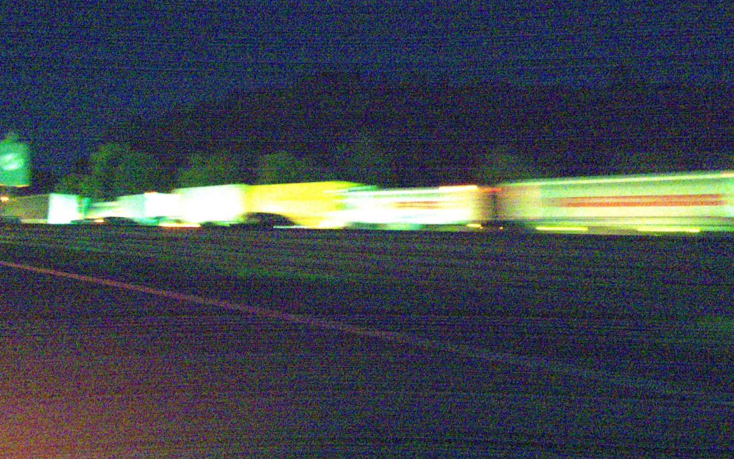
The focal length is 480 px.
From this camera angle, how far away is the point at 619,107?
70524 mm

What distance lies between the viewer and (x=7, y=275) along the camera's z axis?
1130cm

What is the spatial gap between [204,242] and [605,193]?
513 inches

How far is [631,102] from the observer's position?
225 ft

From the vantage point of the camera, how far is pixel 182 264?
12061 mm

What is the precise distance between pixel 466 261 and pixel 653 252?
7.09 feet

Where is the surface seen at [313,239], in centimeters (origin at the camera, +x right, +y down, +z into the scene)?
(-95, 17, 847)

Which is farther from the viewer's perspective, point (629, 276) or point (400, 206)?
point (400, 206)

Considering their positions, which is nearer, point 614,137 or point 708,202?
point 708,202

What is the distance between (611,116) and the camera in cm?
7016

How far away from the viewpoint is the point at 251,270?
10.8 m

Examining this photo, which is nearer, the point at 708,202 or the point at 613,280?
the point at 613,280

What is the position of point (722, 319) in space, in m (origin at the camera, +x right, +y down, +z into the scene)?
(3.53, 0.86, 5.15)

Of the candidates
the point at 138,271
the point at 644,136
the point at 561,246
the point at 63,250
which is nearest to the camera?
the point at 561,246

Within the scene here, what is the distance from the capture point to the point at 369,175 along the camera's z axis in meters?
43.1

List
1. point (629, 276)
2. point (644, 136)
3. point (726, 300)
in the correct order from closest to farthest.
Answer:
1. point (726, 300)
2. point (629, 276)
3. point (644, 136)

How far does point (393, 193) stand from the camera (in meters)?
21.5

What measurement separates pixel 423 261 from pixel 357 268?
971 millimetres

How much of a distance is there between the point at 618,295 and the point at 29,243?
1851cm

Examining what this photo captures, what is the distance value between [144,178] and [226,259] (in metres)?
56.6

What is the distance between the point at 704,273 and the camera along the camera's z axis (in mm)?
5232

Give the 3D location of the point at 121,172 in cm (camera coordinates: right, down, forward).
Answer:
(-3147, -709, 5923)

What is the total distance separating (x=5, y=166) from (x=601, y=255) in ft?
80.3
